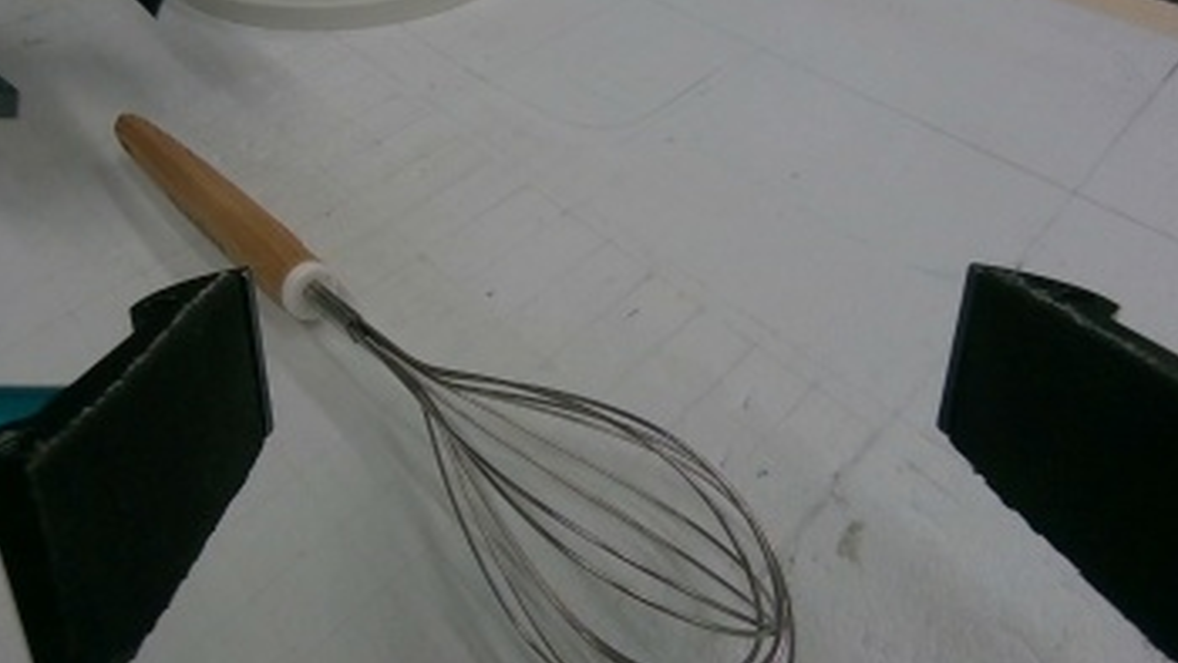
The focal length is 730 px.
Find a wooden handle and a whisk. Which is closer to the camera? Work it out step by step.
Wooden handle: pixel (230, 217), depth ~ 22.4 cm
Whisk: pixel (627, 560), depth ~ 17.1 cm
Compare the depths: 17.1 < 22.4
Closer: whisk
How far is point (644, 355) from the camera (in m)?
0.209
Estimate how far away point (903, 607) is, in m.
0.162
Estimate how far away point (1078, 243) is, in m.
0.232
